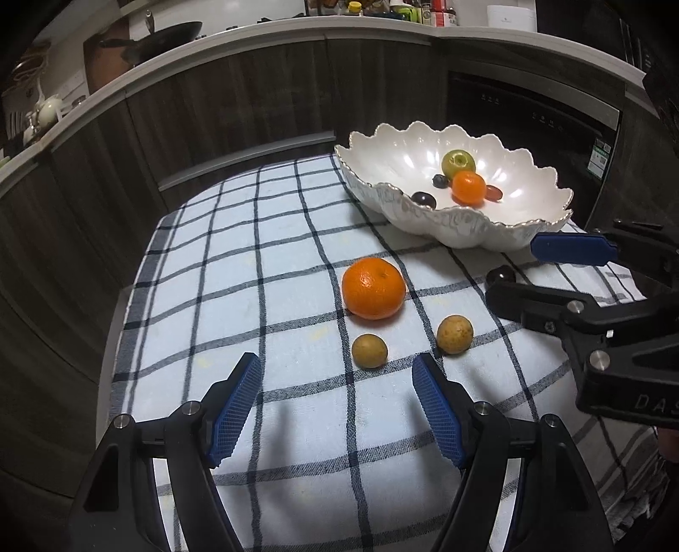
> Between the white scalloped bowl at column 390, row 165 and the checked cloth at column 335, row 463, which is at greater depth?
The white scalloped bowl, it's more distant.
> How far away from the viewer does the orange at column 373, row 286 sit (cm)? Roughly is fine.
Somewhere near 17 cm.
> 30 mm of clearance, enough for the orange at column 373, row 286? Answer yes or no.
no
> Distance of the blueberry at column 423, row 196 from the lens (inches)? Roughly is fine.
10 in, roughly.
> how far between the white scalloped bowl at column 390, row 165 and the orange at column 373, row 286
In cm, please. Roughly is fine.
Around 24 cm.
